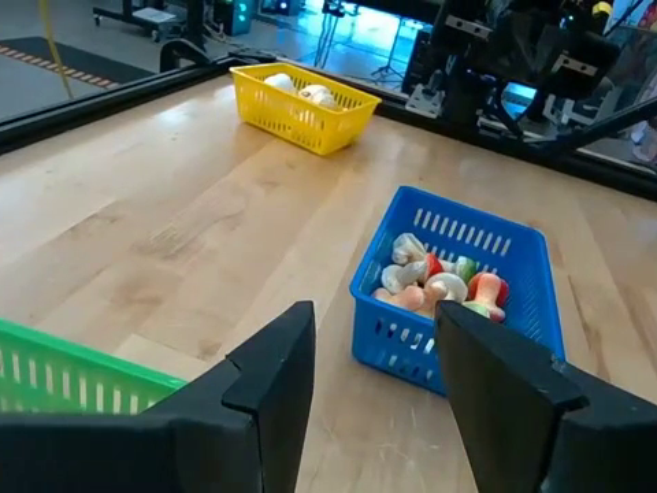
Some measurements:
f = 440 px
Q1. Which one's further back, the point at (346, 275) or the point at (159, 173)?
a: the point at (346, 275)
b: the point at (159, 173)
A1. b

Q2. Which one's further back, the point at (268, 277) or the point at (552, 136)?
a: the point at (268, 277)
b: the point at (552, 136)
A2. b

Q3. Which one's further back, the point at (583, 69) or the point at (617, 348)?
a: the point at (583, 69)
b: the point at (617, 348)
A3. a

Q4. Give the depth of the point at (481, 41) relative to the camera.
a: 46.8cm
b: 21.7cm
A4. a

Q5. Could you tell me how far apart the point at (617, 348) and the point at (346, 275) really are?
a: 47.7cm
b: 31.8cm
c: 71.6cm
d: 21.2cm
A5. d

